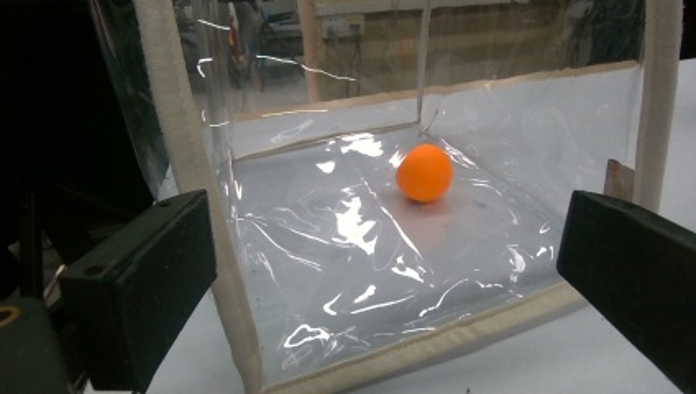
Q1. camera to the orange ball located at x=424, y=173 distance pls
Use a full sentence.
A1. Measured from the camera, the orange ball located at x=424, y=173 is 245 mm away.

Q2. What's the camera depth reading for pixel x=483, y=316? Use a full sentence.
A2. The estimated depth of pixel x=483, y=316 from the camera is 164 mm.

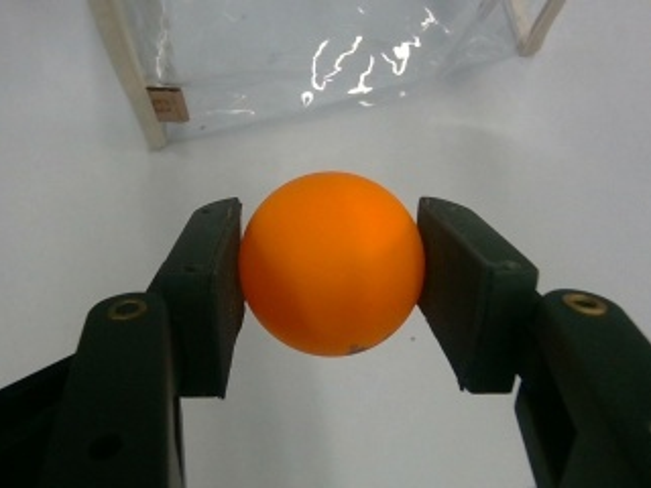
Q3. camera to the round orange ball located at x=332, y=263 distance pls
Use a full sentence.
A3. Measured from the camera, the round orange ball located at x=332, y=263 is 89 mm away.

Q4. What's the camera depth reading for pixel x=460, y=336? Use a full sentence.
A4. The estimated depth of pixel x=460, y=336 from the camera is 86 mm.

